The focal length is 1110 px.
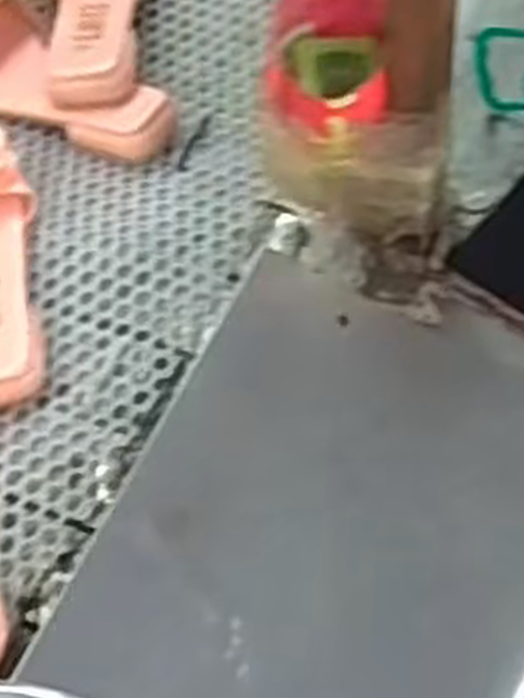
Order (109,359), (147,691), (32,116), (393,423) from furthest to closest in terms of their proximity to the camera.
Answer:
(32,116), (109,359), (393,423), (147,691)

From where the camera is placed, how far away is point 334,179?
25.04 inches

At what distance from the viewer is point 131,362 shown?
28.37 inches

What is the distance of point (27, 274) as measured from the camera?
74.7 centimetres

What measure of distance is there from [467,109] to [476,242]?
0.380ft

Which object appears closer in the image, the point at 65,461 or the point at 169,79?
the point at 65,461

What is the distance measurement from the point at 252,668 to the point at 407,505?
4.77 inches

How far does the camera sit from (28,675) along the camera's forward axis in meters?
0.557

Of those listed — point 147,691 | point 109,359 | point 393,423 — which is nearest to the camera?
point 147,691

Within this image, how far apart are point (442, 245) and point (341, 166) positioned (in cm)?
10.4

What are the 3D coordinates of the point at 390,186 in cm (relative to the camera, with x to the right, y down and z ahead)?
(7.4, -9.1, 65.1)

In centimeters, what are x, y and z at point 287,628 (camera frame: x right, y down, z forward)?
(1.3, 14.6, 57.2)

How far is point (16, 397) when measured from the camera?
2.321ft

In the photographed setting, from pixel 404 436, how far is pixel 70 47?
37.6 centimetres

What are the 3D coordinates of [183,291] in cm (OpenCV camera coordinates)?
(-5.0, -3.6, 74.3)

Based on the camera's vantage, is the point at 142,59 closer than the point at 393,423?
No

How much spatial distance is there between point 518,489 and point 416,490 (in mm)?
58

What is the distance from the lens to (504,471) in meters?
0.611

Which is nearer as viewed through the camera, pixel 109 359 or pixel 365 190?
pixel 365 190

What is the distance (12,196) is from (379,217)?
255 mm

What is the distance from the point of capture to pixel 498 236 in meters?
0.697

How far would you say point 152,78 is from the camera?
0.843 metres

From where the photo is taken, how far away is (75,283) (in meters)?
0.755
